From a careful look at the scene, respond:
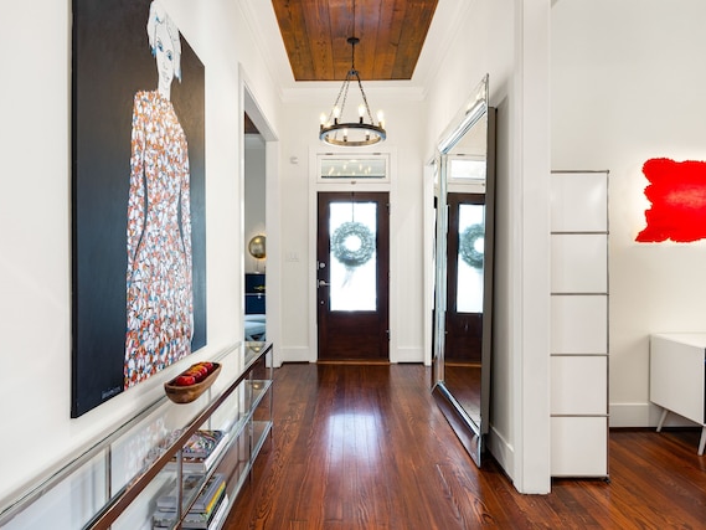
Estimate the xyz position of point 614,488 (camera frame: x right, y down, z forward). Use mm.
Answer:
(1376, 1176, 2396)

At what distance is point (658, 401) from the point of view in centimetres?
320

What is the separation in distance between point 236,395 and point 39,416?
4.18 feet

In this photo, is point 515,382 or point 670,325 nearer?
point 515,382

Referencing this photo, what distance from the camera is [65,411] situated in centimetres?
120

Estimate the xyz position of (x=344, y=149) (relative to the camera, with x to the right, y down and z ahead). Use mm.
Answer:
(-107, -1369, 5292)

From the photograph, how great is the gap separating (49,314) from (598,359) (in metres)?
2.58

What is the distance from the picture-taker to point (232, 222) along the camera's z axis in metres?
2.98

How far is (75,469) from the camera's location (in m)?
1.10

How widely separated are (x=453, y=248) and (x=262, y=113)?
2.17 meters

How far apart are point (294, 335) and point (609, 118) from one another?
377 cm

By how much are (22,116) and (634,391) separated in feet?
12.5

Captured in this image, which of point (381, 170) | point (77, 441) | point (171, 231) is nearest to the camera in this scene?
point (77, 441)

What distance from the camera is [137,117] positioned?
156 centimetres

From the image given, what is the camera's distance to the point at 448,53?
4.07 meters

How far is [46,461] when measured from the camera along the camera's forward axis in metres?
1.12

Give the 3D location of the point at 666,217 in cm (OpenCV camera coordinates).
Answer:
(225, -34, 327)

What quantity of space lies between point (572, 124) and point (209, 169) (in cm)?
254

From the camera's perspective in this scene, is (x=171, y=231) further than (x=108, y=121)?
Yes

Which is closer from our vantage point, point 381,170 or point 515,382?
point 515,382

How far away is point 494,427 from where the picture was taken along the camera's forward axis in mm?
2774

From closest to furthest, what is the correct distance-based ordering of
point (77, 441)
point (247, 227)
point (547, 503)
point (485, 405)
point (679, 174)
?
point (77, 441) < point (547, 503) < point (485, 405) < point (679, 174) < point (247, 227)

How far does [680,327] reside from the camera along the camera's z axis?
330 cm
